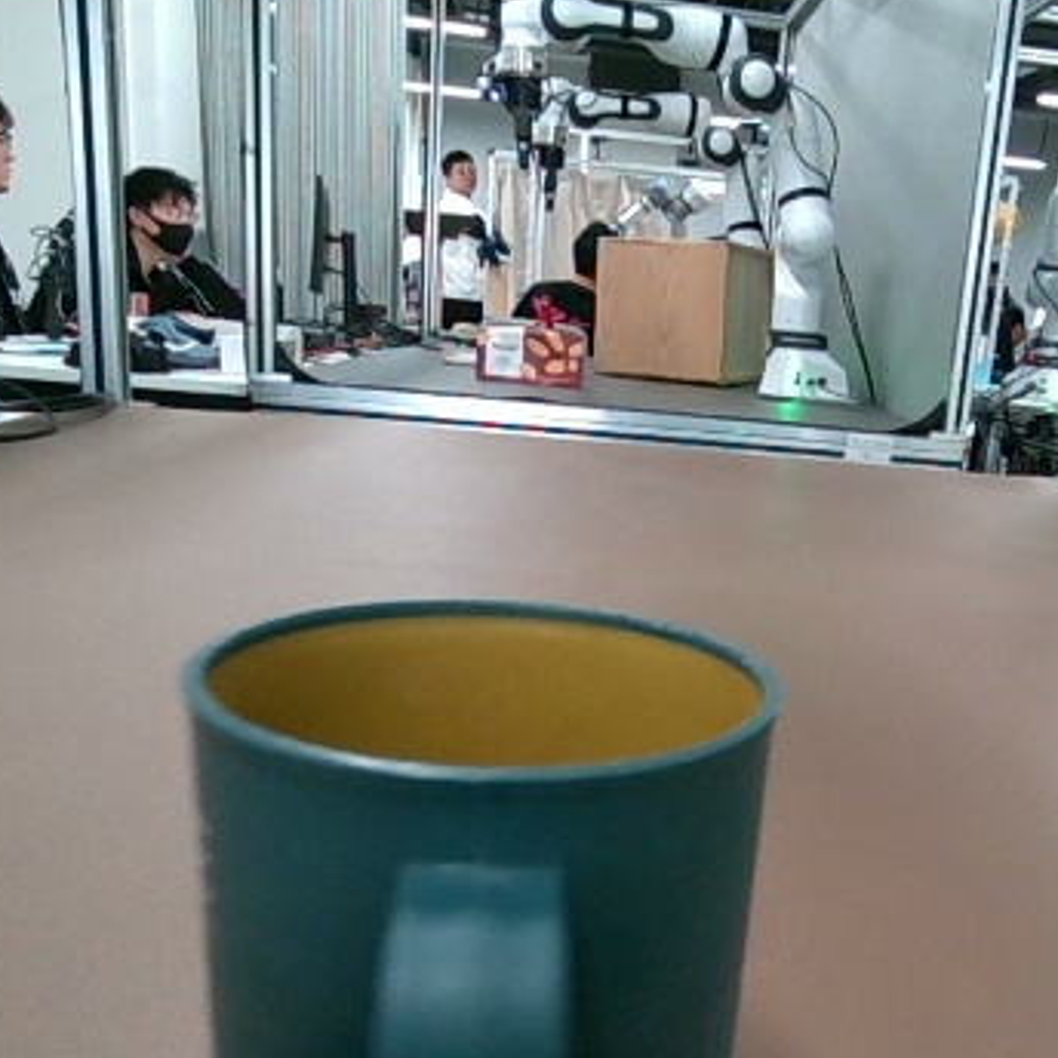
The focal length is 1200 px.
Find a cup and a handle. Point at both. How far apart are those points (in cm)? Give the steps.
Cup: pixel (484, 807), depth ≈ 12.9 cm
Handle: pixel (469, 1028), depth ≈ 11.7 cm
Offset across the image ≈ 2.0 cm
Depth offset = 12.9 − 11.7 = 1.2 cm
Total distance = √(offset across the image² + depth offset²) = √(2.0² + 1.2²) = 2.3 cm
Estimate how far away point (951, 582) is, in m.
0.786
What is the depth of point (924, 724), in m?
0.475
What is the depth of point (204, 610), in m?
0.548
